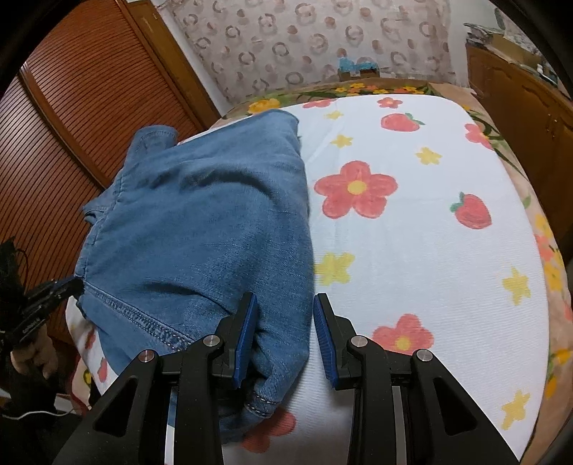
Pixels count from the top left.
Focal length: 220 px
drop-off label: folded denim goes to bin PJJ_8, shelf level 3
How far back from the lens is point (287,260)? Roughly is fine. 13 cm
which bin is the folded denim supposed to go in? the folded denim should go in bin PJJ_8.
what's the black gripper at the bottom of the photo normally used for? it's used for grabbing and holding things so a robot or person can move them.
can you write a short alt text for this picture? a black gripper reaches toward crumpled blue denim on a white surface printed with flowers and strawberries.
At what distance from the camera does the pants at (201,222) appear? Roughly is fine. 16 cm
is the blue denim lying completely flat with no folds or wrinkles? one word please no
